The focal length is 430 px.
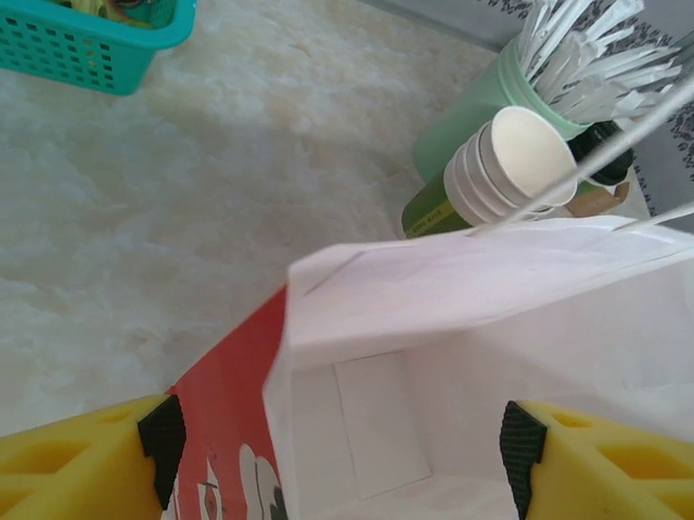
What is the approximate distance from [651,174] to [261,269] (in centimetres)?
76.8

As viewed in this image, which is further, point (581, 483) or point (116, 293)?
point (116, 293)

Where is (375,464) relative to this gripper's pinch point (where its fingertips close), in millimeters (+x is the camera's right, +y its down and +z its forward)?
(28, 127, 248)

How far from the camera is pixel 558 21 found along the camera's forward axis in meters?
0.382

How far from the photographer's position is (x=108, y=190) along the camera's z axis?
1.099 feet

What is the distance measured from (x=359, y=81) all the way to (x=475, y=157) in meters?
0.232

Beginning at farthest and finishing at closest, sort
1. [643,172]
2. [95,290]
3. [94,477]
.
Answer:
[643,172], [95,290], [94,477]

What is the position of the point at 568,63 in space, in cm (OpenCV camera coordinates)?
(17.1, -15.0, 31.6)

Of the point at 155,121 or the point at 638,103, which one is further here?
the point at 155,121

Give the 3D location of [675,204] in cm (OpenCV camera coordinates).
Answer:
(58.0, -10.3, 72.9)

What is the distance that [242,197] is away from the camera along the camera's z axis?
1.255 ft

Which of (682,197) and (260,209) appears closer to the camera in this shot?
(260,209)

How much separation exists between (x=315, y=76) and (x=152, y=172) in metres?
0.218

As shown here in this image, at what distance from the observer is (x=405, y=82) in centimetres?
53.4

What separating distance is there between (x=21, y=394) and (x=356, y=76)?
1.448ft

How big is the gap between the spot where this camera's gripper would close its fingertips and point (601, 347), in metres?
0.220

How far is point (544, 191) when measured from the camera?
31.1 cm

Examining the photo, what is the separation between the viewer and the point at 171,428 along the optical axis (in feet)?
0.294

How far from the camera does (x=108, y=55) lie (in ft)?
0.995

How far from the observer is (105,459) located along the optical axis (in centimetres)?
6.6

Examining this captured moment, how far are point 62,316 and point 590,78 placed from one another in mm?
419

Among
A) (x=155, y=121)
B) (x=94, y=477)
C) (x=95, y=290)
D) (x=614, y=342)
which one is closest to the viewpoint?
(x=94, y=477)

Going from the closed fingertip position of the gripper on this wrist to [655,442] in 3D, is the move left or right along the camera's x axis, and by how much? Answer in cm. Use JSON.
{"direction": "right", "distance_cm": 5.3}

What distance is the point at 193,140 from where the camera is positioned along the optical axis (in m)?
0.381

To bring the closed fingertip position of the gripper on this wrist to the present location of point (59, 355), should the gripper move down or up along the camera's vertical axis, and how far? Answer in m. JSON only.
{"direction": "down", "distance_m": 0.028}

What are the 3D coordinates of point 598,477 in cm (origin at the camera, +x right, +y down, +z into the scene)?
(3.8, 3.1, 6.2)

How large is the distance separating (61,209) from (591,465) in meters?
0.358
